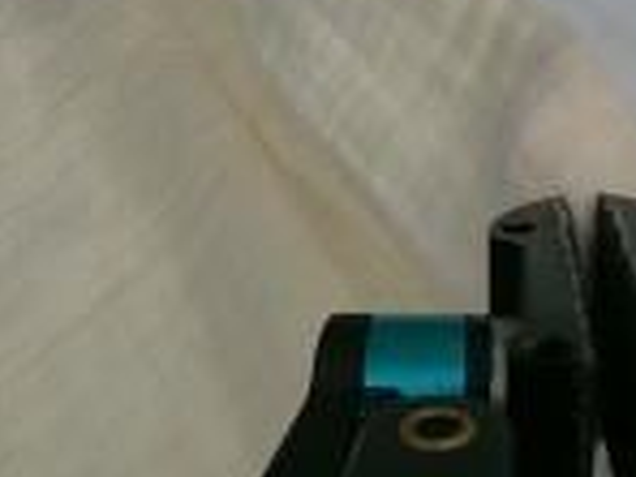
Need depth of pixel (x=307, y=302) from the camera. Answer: Approx. 212 millimetres.
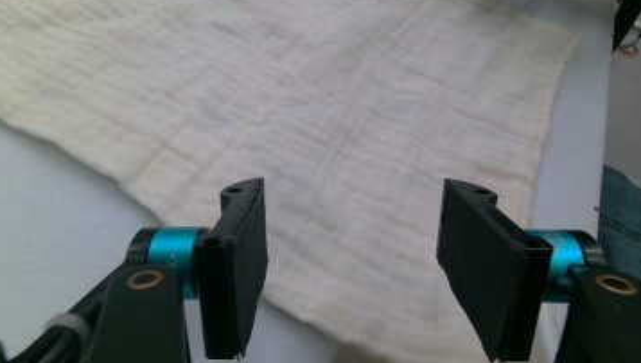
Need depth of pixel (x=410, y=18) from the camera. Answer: Approx. 275 millimetres.
